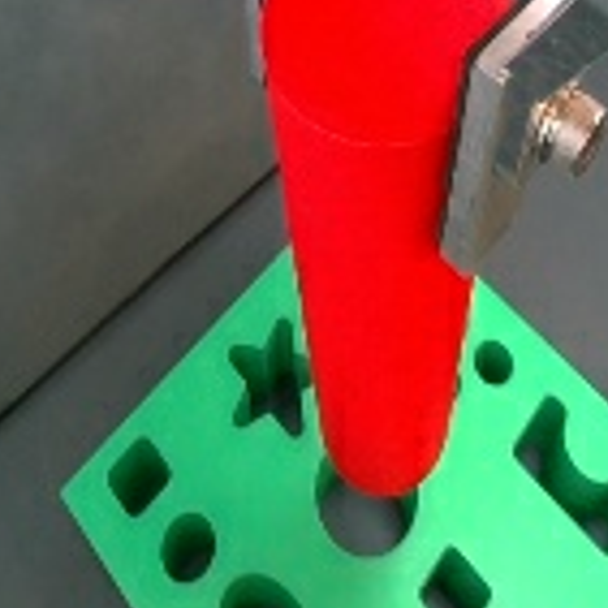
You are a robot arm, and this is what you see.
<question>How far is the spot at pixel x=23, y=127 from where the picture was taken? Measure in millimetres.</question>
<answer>403</answer>
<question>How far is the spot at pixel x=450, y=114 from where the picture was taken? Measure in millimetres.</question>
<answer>123</answer>
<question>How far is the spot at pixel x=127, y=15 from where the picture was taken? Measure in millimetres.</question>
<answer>427</answer>
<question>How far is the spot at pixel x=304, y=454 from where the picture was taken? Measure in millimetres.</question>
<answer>350</answer>
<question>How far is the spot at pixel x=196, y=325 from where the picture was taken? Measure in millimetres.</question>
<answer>443</answer>
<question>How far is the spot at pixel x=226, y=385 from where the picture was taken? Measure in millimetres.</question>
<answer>367</answer>
